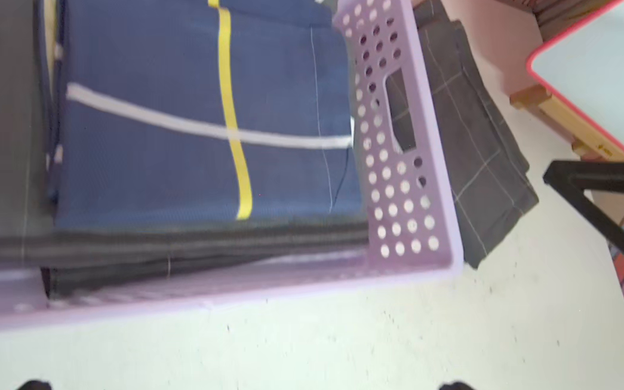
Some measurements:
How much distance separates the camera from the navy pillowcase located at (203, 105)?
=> The distance from the camera to the navy pillowcase located at (203, 105) comes out to 25.1 centimetres.
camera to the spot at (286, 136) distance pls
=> The spot at (286, 136) appears at a camera distance of 28.8 centimetres.
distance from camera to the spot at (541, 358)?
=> The distance from the camera to the spot at (541, 358) is 49.9 centimetres.
